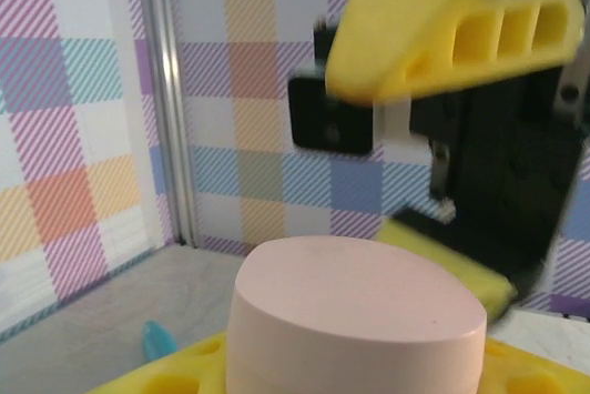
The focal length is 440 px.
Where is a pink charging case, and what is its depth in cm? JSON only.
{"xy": [357, 336], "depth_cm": 5.0}
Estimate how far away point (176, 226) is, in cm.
81.9
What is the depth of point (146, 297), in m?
0.604
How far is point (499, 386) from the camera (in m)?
0.065
